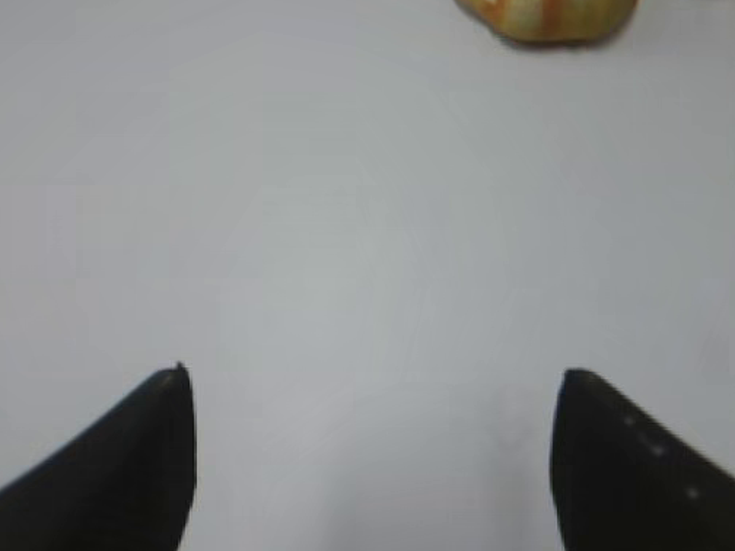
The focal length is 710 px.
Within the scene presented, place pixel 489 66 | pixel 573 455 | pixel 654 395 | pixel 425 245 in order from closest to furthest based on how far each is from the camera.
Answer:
pixel 573 455 → pixel 654 395 → pixel 425 245 → pixel 489 66

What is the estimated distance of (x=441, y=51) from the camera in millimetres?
406

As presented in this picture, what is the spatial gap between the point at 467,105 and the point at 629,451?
32.2 cm

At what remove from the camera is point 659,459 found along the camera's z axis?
0.294ft

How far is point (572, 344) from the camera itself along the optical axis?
0.338 m

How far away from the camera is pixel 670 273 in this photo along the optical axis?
1.146ft

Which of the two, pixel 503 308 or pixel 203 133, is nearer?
pixel 503 308

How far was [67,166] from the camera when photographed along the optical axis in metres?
0.386

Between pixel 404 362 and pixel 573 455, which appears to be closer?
pixel 573 455

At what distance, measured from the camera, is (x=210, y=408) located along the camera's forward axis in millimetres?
336

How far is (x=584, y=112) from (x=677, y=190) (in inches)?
2.46

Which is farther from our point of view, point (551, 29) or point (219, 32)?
point (219, 32)

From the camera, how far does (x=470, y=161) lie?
37.9 cm

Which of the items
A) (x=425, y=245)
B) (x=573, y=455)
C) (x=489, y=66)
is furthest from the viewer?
(x=489, y=66)

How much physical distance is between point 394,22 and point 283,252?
0.157 metres

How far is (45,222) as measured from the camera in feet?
1.229

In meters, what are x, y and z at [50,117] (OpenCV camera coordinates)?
(-0.178, -0.089, 0.398)

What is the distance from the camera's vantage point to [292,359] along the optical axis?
34.4 cm

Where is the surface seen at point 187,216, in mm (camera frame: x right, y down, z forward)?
(-95, -31, 374)

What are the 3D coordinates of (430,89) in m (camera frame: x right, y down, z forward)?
(0.036, -0.104, 0.397)

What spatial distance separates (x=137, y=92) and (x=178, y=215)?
3.29 inches

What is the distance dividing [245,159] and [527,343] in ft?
0.578

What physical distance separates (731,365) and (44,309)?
325 mm
